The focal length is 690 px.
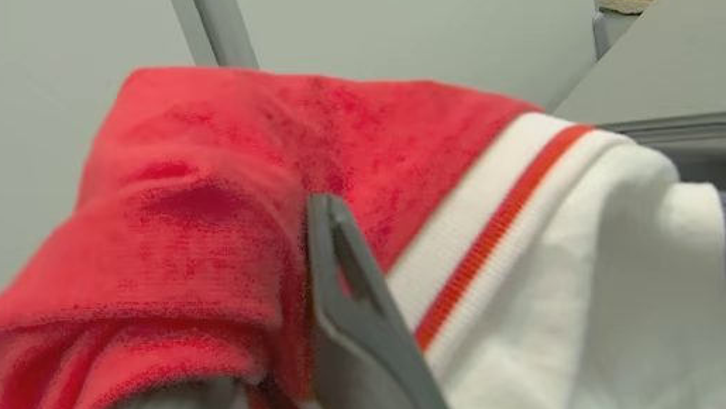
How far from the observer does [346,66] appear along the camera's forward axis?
92.5cm

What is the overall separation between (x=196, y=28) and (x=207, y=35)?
0.020 meters

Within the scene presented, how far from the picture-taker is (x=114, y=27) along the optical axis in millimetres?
663

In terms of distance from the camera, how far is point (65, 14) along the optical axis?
0.620 meters

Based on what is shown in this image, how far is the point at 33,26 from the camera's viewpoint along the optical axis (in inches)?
23.46

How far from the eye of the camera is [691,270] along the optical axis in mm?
182

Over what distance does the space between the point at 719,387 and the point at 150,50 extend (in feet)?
2.067

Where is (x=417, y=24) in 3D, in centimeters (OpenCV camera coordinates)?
(7.9, -26.6, 103.4)

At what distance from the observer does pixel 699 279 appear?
0.599ft

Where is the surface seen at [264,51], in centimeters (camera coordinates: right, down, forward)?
(-11.8, -18.6, 81.6)

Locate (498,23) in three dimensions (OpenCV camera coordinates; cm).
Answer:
(22.3, -30.5, 119.6)

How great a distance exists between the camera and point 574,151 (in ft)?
0.527

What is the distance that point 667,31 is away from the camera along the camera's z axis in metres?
0.960

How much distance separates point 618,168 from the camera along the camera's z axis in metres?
0.168
